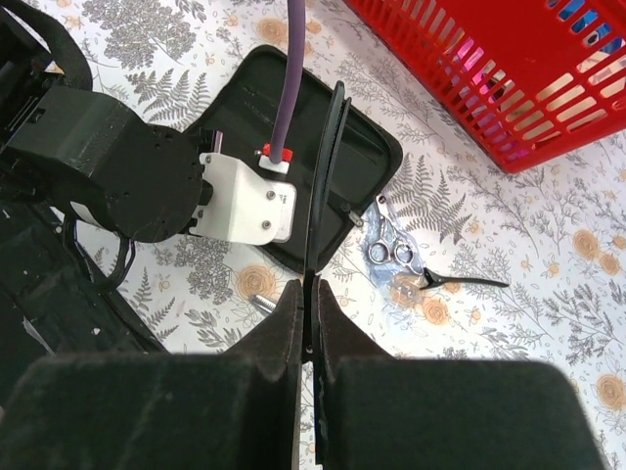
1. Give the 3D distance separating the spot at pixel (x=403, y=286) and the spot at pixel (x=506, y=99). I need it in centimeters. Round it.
24 centimetres
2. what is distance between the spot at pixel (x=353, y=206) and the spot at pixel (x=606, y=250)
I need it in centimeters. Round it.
35 centimetres
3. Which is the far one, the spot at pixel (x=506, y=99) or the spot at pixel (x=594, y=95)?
the spot at pixel (x=506, y=99)
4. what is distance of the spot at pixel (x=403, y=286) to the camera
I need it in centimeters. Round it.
44 centimetres
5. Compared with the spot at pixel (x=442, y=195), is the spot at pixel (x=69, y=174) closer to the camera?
yes
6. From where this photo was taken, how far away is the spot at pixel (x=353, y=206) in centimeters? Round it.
45 centimetres
